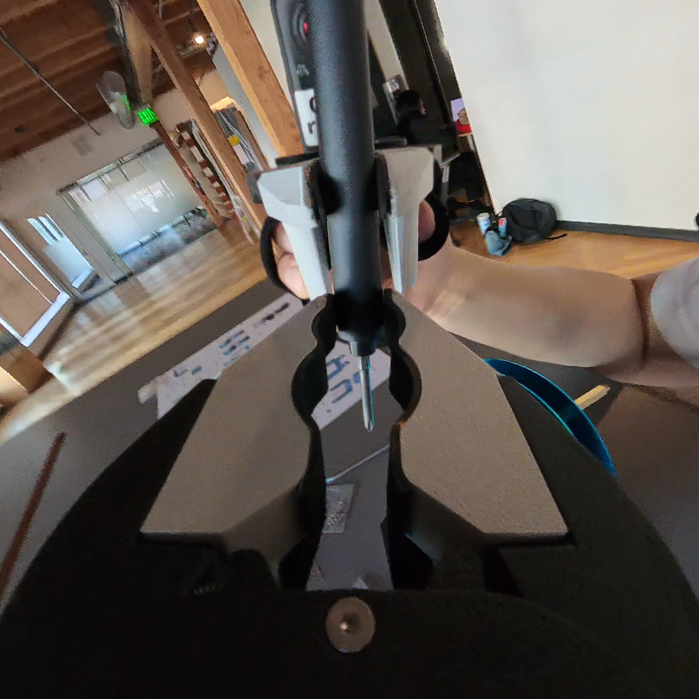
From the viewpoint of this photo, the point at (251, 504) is 7.0 cm away.
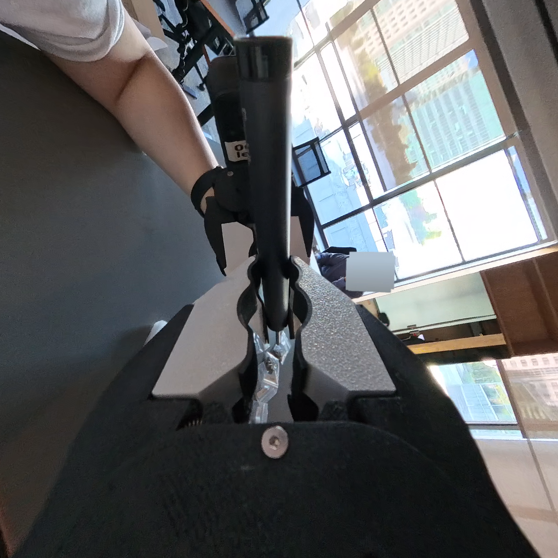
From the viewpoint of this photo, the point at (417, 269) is 328.1 cm away.
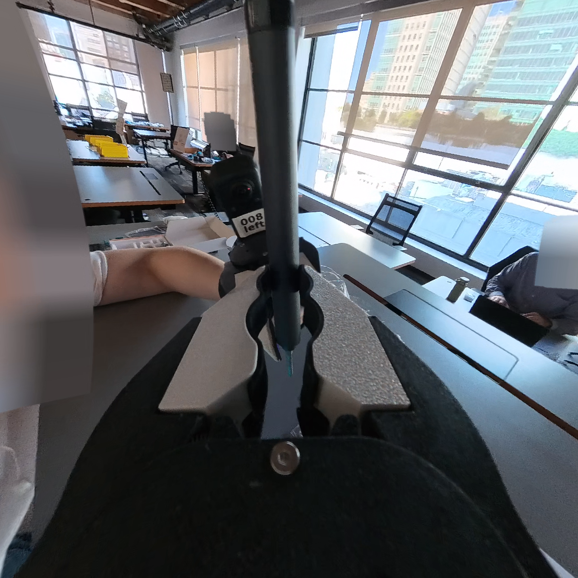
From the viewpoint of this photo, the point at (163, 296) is 46.1 cm away.
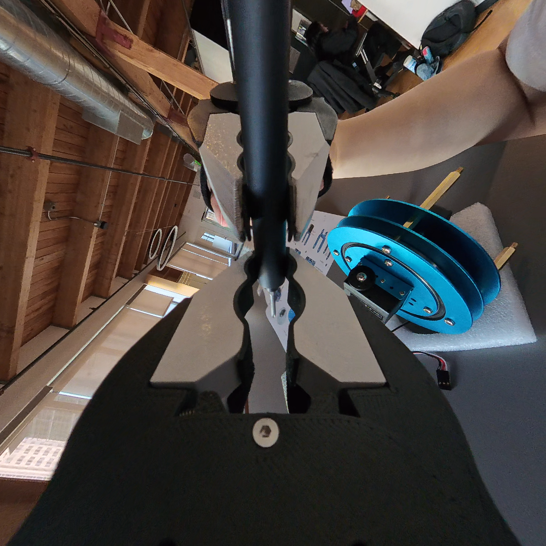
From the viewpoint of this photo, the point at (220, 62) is 447.0 cm away.
